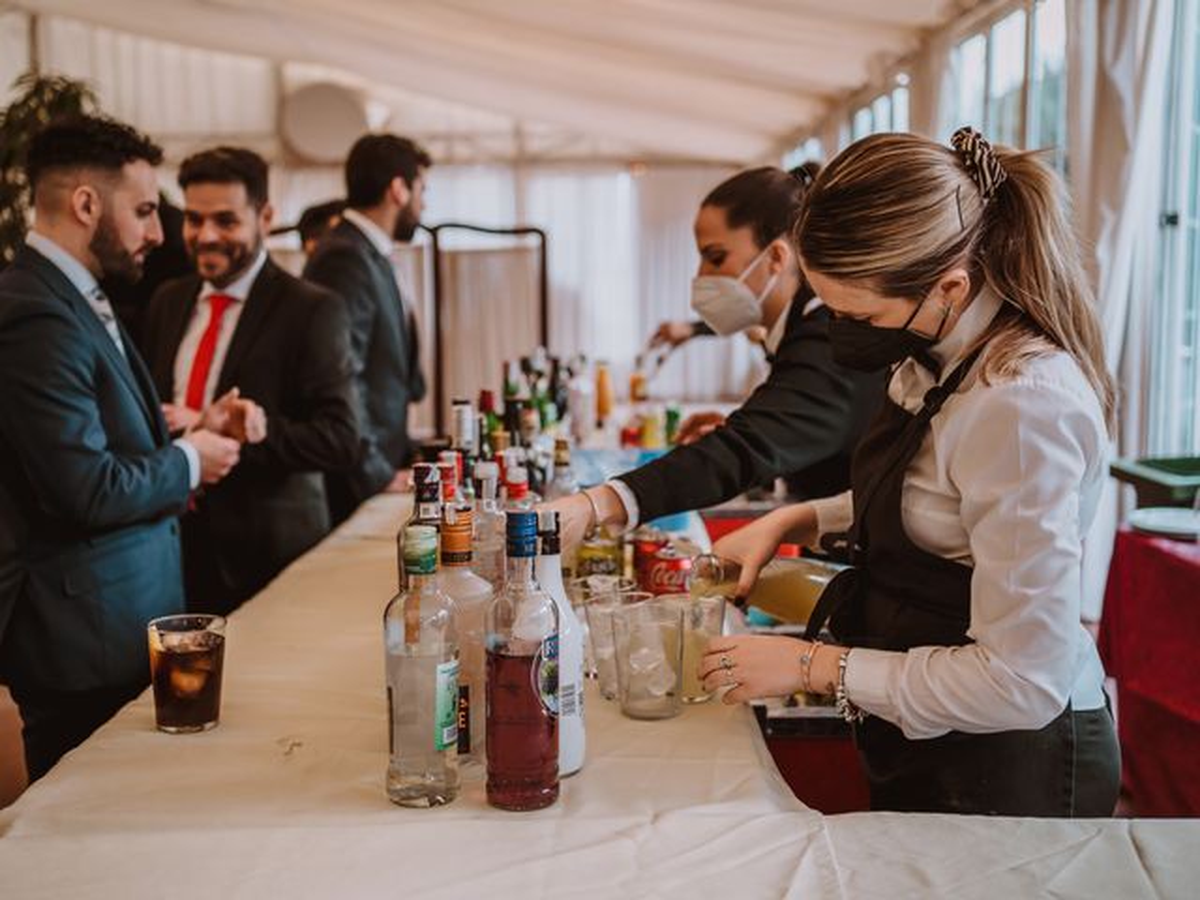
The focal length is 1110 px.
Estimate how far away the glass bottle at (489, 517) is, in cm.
157.6
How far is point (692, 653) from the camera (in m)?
1.523
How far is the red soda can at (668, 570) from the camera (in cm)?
164.9
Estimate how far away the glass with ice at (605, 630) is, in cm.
154.5
